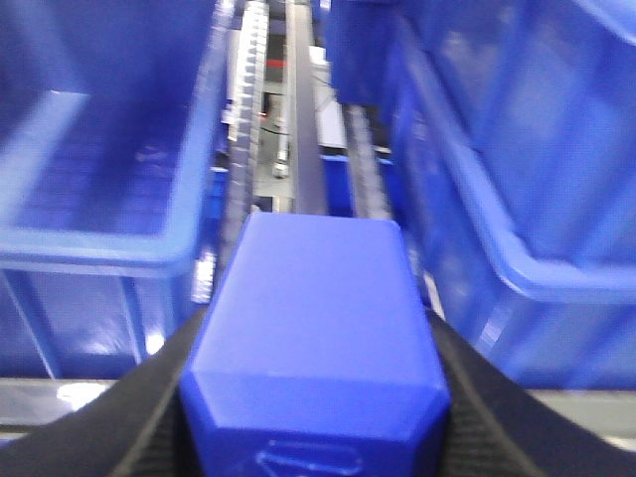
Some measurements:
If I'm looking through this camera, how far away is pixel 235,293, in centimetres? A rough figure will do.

10

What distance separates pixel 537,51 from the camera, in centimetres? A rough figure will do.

32

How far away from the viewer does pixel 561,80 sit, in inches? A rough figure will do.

12

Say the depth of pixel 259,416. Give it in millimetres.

73

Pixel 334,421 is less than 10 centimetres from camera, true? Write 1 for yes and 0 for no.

1

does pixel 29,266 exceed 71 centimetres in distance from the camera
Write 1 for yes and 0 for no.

0

